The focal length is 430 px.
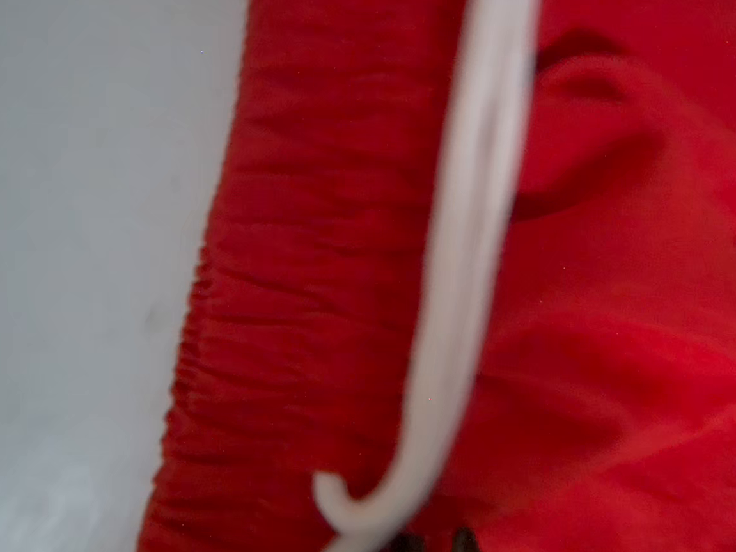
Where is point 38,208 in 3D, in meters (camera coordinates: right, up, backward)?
(-0.055, 0.011, -0.084)

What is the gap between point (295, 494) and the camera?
3.46 inches

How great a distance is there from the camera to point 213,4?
0.089 m

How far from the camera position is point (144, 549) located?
89 millimetres

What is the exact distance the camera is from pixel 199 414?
8.9 centimetres

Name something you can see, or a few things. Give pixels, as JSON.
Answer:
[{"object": "white drawstring", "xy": [480, 189]}, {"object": "gathered waistband", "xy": [288, 322]}]

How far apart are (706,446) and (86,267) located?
144mm

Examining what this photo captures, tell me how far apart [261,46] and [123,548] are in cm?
9.5

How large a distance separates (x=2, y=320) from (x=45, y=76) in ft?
0.129

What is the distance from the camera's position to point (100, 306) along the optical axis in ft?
0.286

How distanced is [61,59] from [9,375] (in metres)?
0.052

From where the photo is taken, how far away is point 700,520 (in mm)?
100

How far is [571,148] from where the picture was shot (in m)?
0.089

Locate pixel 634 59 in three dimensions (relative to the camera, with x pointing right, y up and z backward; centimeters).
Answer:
(5.9, 4.5, -8.9)

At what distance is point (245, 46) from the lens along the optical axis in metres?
0.090
